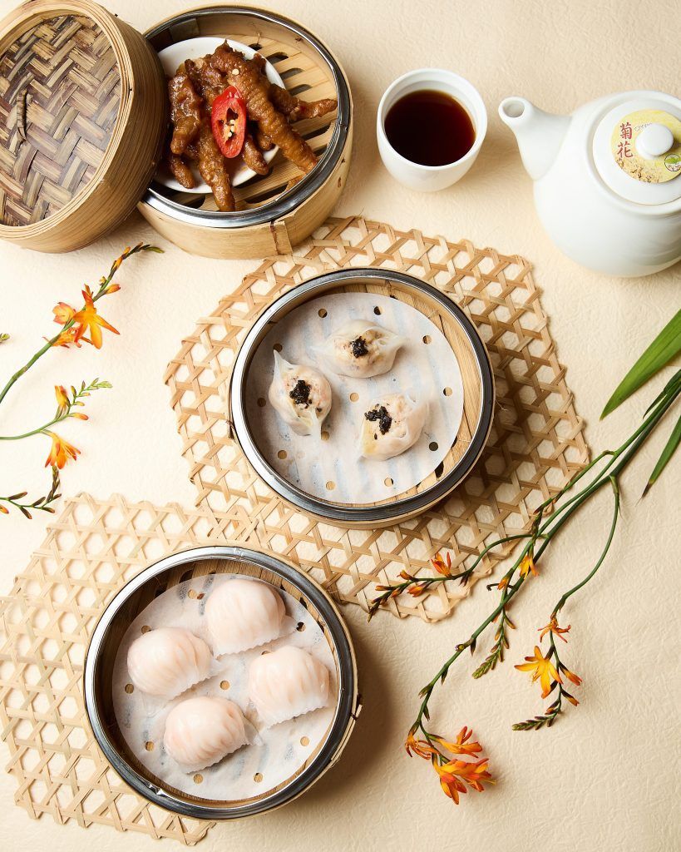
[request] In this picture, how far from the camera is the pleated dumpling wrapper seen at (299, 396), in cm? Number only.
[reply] 57.9
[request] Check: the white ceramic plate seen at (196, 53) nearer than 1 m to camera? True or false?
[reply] True
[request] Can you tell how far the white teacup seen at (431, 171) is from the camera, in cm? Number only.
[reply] 58.6
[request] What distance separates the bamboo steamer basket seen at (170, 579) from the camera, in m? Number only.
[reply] 0.596
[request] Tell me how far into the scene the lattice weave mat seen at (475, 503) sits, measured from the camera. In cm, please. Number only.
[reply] 60.8
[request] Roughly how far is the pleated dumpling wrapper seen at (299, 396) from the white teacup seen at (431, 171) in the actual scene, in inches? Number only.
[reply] 6.0
